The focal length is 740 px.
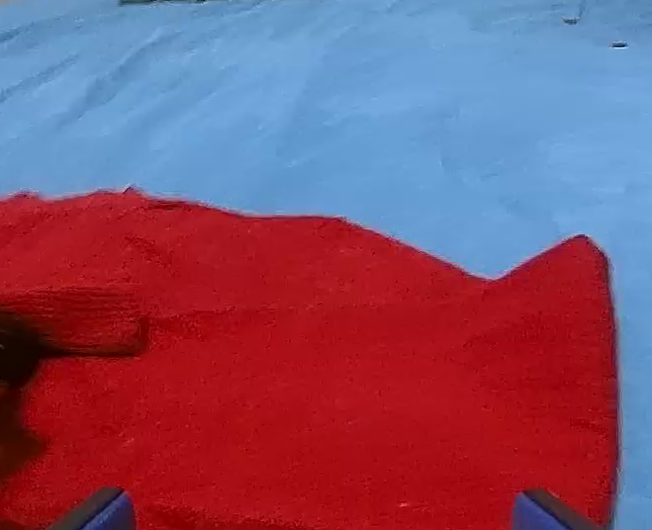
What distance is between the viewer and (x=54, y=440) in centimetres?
21.2

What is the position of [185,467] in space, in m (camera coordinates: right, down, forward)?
(-0.039, 0.055, 0.193)

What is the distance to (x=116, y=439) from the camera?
20.4 cm

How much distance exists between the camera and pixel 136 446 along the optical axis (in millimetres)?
201

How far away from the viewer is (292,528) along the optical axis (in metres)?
0.168

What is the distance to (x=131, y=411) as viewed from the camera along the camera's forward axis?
0.229m

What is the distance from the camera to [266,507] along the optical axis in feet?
0.574

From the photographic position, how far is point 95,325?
0.842 feet

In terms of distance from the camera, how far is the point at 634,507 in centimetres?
20.1

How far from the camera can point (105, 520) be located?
11.0 centimetres
